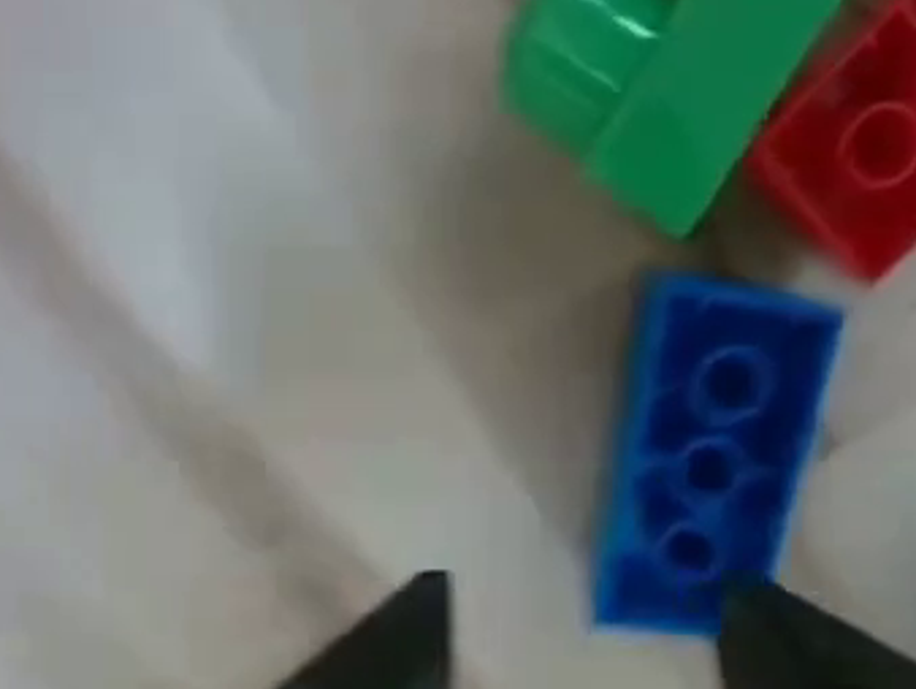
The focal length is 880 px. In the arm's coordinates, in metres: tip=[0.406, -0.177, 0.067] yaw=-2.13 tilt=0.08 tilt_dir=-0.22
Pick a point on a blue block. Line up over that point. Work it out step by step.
Blue block: at (711, 492)
Spot straight below the gripper: (582, 456)
Offset right in the image ≈ 0.022 m
Offset up in the image ≈ -0.001 m
Image right, in the arm's axes = (cos(yaw), sin(yaw)) = (cos(-2.13), sin(-2.13)) = (-0.531, -0.848)
Image up, in the arm's axes = (-sin(yaw), cos(yaw)) = (0.848, -0.531)
Move = offset right * image right + offset up * image up = 0.022 * (-0.531, -0.848) + (-0.001) * (0.848, -0.531) = (-0.013, -0.018) m
New position = tip + move = (0.406, -0.177) + (-0.013, -0.018) = (0.393, -0.195) m
Length of the move = sqrt((-0.013)^2 + (-0.018)^2) = 0.022 m
Already lined up (within 0.02 m)? 0.022 >= 0.02, so no
